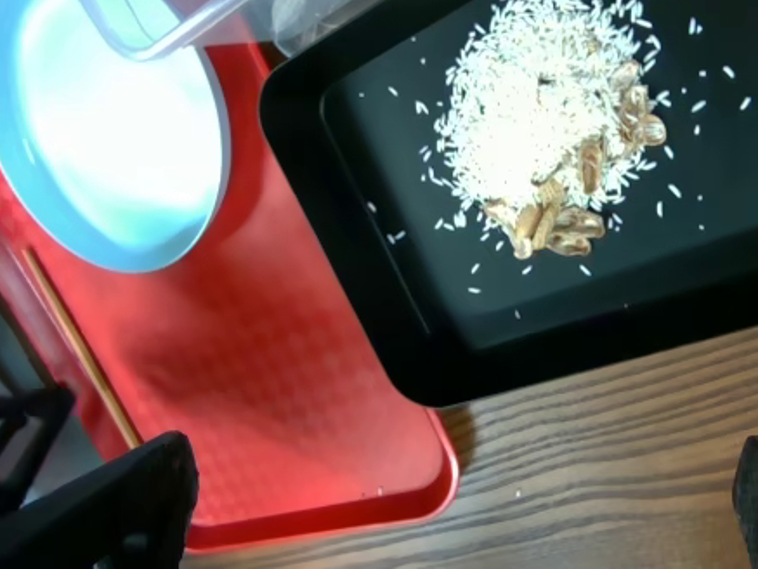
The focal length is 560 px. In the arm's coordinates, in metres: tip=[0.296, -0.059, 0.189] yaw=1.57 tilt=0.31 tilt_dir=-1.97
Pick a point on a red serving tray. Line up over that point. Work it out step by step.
Red serving tray: at (224, 335)
Spot straight below the gripper: (579, 210)
Offset right in the image ~ -0.228 m
Offset up in the image ~ -0.105 m
Image right, in the arm's axes = (cos(yaw), sin(yaw)) = (cos(1.57), sin(1.57)) = (0.001, 1.000)
Image up, in the arm's axes = (-sin(yaw), cos(yaw)) = (-1.000, 0.001)
Move = offset right * image right + offset up * image up = -0.228 * (0.001, 1.000) + (-0.105) * (-1.000, 0.001) = (0.105, -0.228) m
Goal = tip + move = (0.296, -0.059) + (0.105, -0.228) = (0.401, -0.287) m
Distance to move = sqrt(0.105**2 + (-0.228)**2) = 0.251 m
Lined up to begin with (within 0.02 m)? 0.251 >= 0.02, so no
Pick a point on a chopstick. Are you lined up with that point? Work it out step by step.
Chopstick: at (51, 299)
Spot straight below the gripper: (579, 210)
Offset right in the image ~ -0.384 m
Offset up in the image ~ -0.099 m
Image right, in the arm's axes = (cos(yaw), sin(yaw)) = (cos(1.57), sin(1.57)) = (0.001, 1.000)
Image up, in the arm's axes = (-sin(yaw), cos(yaw)) = (-1.000, 0.001)
Move = offset right * image right + offset up * image up = -0.384 * (0.001, 1.000) + (-0.099) * (-1.000, 0.001) = (0.099, -0.384) m
Goal = tip + move = (0.296, -0.059) + (0.099, -0.384) = (0.395, -0.443) m
Distance to move = sqrt(0.099**2 + (-0.384)**2) = 0.397 m
Lined up (within 0.02 m)? 0.397 >= 0.02, so no
